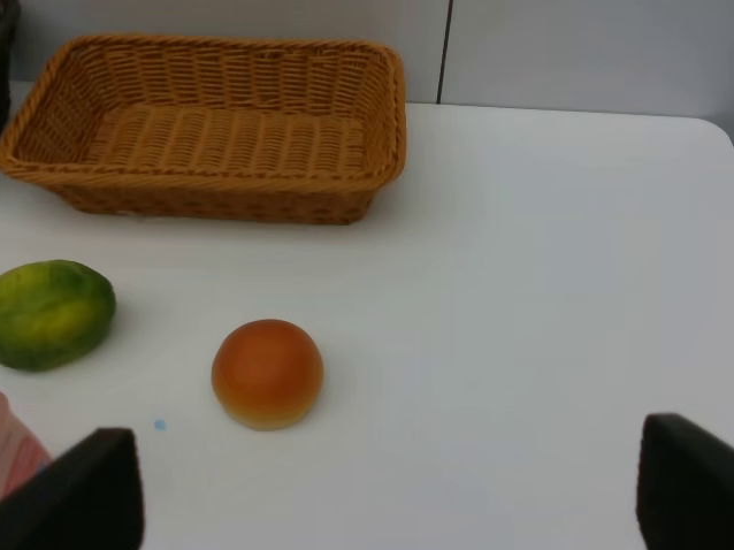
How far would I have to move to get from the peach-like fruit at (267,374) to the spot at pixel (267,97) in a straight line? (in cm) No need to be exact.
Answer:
32 centimetres
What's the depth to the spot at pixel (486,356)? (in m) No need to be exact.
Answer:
0.46 metres
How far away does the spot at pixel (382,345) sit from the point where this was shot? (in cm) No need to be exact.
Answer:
46 centimetres
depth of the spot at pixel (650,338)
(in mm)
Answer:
470 millimetres
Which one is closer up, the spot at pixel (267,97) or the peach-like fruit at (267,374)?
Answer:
The peach-like fruit at (267,374)
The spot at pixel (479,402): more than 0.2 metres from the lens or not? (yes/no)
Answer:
Yes
